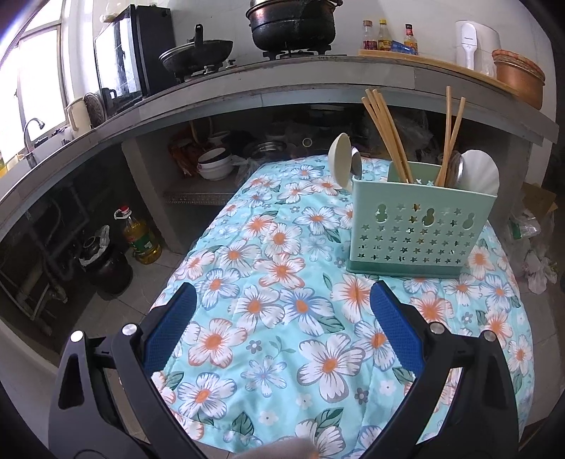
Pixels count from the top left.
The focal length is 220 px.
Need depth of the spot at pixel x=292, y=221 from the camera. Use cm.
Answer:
35.9 centimetres
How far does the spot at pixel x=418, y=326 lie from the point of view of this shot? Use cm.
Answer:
6.7 centimetres
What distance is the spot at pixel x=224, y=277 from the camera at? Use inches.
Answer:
11.4 inches
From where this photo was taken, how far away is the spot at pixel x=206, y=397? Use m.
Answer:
0.164 metres
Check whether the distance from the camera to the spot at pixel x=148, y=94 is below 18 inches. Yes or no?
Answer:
no
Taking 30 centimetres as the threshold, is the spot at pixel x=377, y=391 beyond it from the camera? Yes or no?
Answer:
no
